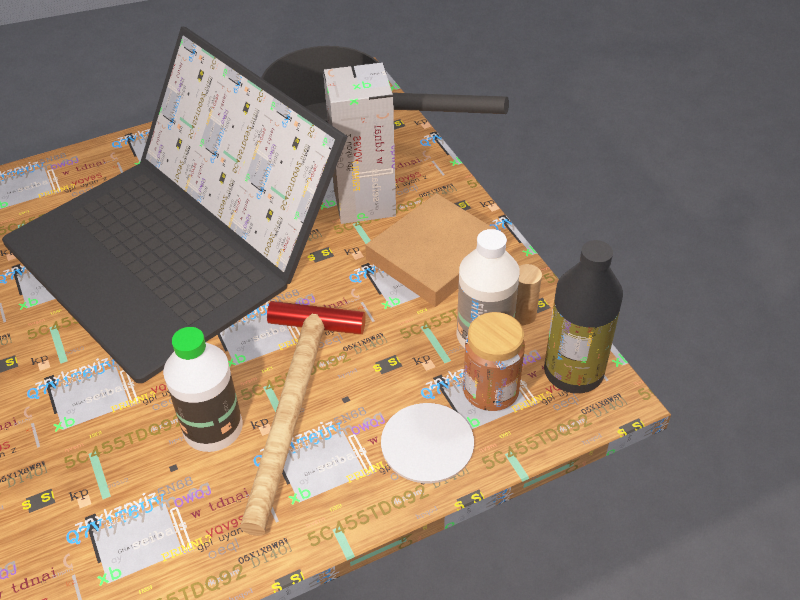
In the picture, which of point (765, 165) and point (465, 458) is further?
point (765, 165)

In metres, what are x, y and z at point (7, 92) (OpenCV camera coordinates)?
(-1.238, -0.654, 2.991)

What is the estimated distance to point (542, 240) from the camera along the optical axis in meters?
2.507

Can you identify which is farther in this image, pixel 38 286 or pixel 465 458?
pixel 38 286

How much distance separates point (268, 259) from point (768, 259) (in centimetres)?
171.1

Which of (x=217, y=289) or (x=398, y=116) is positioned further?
(x=398, y=116)

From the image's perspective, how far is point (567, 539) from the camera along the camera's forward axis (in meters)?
1.926

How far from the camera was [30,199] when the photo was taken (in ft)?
4.119

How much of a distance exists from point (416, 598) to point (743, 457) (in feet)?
2.547

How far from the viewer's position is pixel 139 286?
3.707 ft

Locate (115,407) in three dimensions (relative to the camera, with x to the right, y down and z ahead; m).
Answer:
(-0.308, 0.116, 1.026)

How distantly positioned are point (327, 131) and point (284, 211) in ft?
0.373

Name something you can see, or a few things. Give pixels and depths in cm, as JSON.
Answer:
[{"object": "bottle", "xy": [583, 321], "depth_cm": 94.2}, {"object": "laptop", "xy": [189, 213], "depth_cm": 121.3}]

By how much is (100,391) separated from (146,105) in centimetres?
206.9

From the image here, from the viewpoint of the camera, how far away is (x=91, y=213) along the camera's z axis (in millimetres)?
1216

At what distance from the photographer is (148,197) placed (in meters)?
1.235

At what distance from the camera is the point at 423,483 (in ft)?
3.139

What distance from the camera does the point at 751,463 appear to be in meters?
2.039
